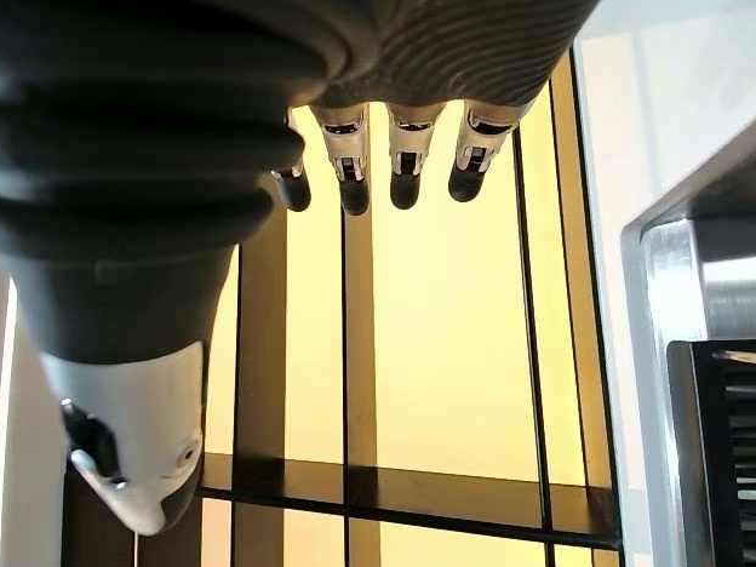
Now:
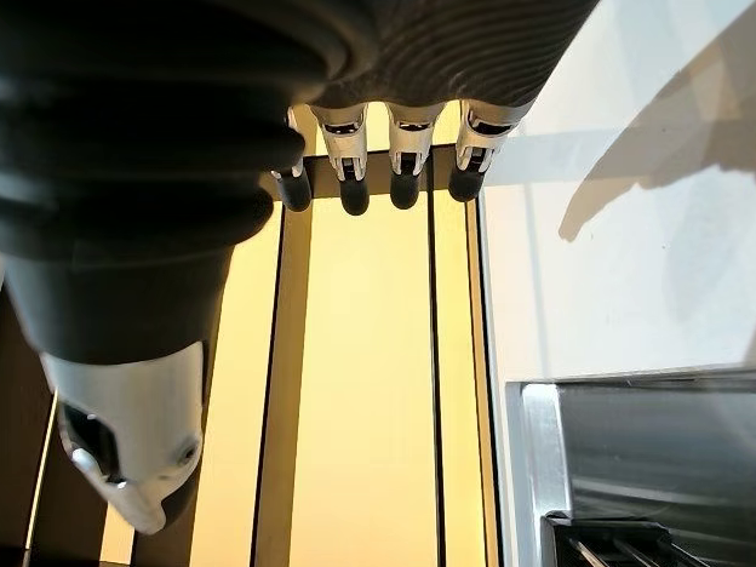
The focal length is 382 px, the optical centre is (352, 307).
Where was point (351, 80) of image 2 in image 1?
on the gripper
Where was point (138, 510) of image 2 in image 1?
on the gripper
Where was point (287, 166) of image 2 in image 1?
on the gripper
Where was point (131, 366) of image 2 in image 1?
on the gripper
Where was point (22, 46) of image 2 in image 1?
on the gripper
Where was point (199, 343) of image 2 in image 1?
on the gripper
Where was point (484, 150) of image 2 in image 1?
on the gripper
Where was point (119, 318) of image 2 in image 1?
on the gripper
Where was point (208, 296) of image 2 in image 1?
on the gripper
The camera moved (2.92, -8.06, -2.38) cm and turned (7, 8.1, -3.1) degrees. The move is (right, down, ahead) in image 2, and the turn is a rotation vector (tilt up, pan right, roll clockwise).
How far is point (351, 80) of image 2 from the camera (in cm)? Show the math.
In image 1: it moves with the camera, so can't triangulate
Depth by eye ≈ 7.2 cm
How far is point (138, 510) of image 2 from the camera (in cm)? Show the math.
In image 1: it moves with the camera, so can't triangulate
Depth by eye ≈ 7.2 cm
